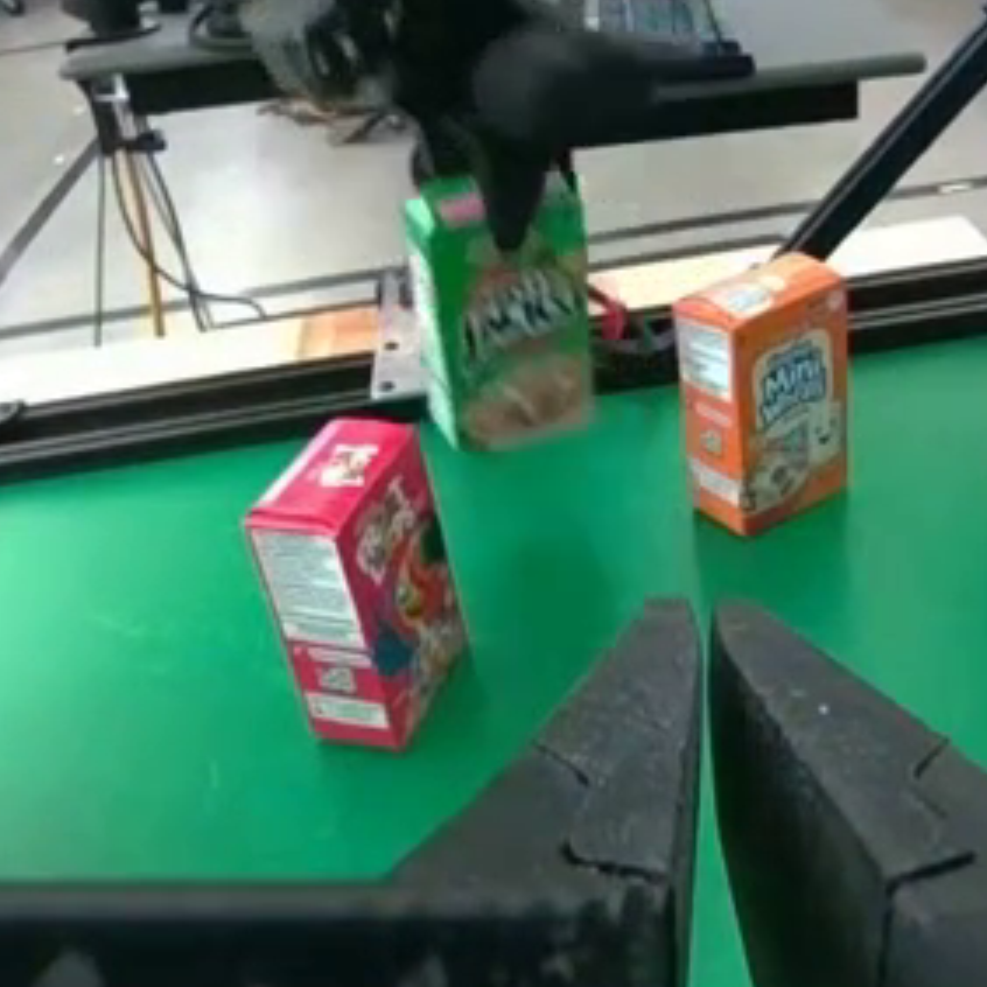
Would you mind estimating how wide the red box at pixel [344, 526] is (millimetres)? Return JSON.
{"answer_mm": 77}
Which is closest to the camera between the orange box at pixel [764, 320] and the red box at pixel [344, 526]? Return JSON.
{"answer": "red box"}
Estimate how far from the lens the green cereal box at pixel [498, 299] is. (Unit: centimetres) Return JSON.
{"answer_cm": 50.4}
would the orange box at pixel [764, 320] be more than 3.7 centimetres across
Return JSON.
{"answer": true}
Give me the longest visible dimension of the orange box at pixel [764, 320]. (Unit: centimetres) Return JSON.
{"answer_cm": 13.3}
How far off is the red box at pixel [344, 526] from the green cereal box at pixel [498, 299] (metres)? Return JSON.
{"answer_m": 0.136}
